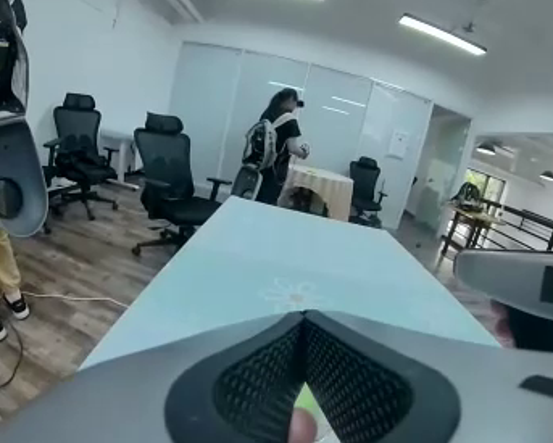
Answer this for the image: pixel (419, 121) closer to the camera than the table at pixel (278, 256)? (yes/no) No
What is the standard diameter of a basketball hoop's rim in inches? 18 inches
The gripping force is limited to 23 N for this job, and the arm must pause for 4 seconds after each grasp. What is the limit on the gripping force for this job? 23 N
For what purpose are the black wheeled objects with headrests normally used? Sitting at a desk
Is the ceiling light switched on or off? Switched on
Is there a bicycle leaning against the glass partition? No
